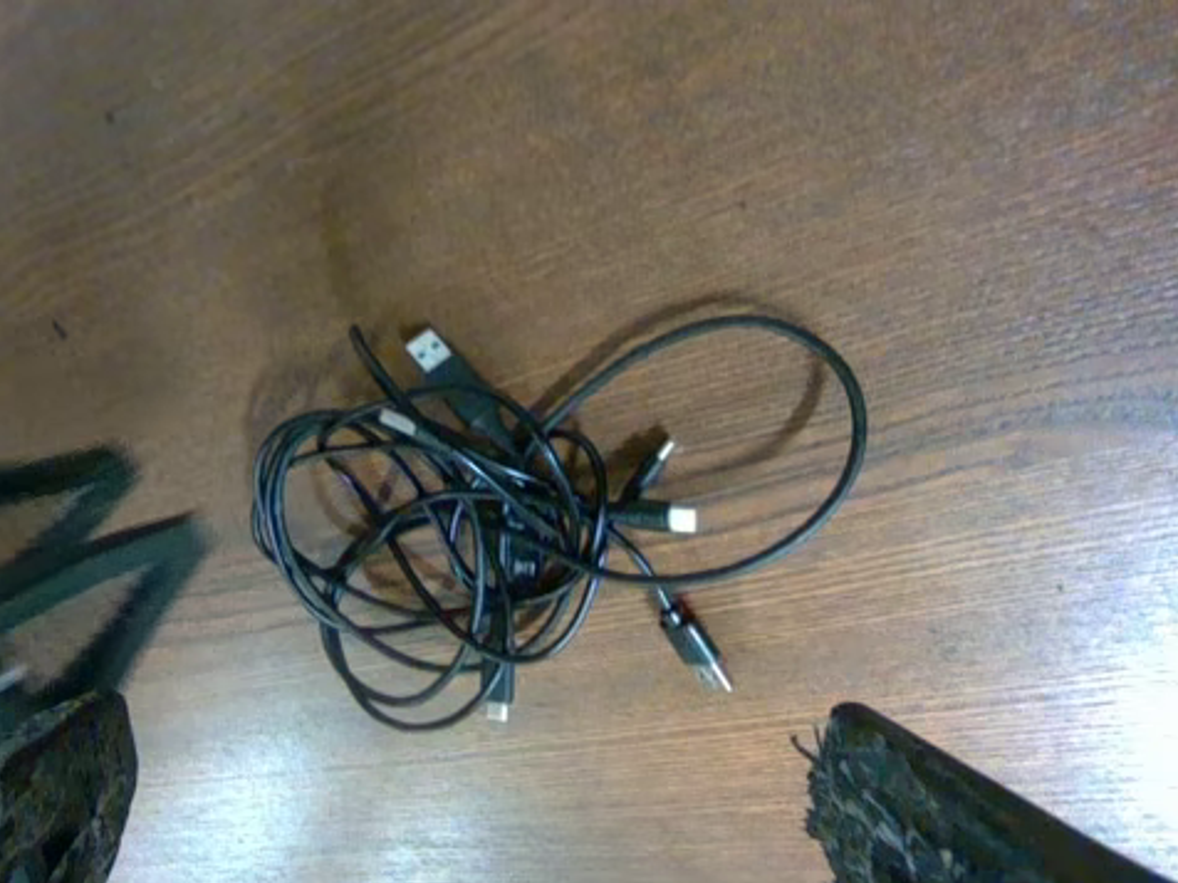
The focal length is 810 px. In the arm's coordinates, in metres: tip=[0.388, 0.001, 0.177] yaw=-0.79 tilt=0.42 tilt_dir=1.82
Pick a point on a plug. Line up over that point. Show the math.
Plug: at (691, 641)
Going straight down, the gripper lands at: (688, 434)
Gap right in the picture ≈ 0.006 m
Gap up in the picture ≈ -0.072 m
Picture right, in the arm's axes = (cos(yaw), sin(yaw)) = (cos(-0.79), sin(-0.79)) = (0.704, -0.710)
Picture up, in the arm's axes = (-sin(yaw), cos(yaw)) = (0.710, 0.704)
Move = gap right × picture right + gap up × picture up = 0.006 × (0.704, -0.710) + (-0.072) × (0.710, 0.704) = (-0.047, -0.055) m
Target = tip + move = (0.388, 0.001) + (-0.047, -0.055) = (0.341, -0.054) m
Distance to move = √((-0.047)² + (-0.055)²) = 0.072 m
Already lined up (within 0.02 m)? 0.072 ≥ 0.02, so no
